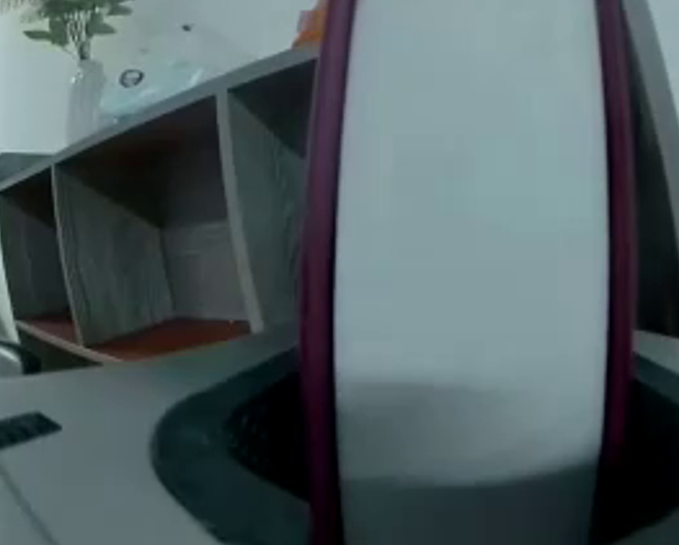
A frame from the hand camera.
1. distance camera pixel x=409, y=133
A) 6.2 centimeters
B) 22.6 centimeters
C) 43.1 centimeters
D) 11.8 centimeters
A)
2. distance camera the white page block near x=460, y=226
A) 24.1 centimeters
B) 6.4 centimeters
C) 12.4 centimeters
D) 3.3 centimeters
B)
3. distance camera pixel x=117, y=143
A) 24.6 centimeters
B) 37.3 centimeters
B)
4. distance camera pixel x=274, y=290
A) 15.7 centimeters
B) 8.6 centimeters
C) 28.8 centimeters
C)
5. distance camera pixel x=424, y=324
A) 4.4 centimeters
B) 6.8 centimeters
B)
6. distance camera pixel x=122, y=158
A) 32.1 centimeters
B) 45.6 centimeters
B)
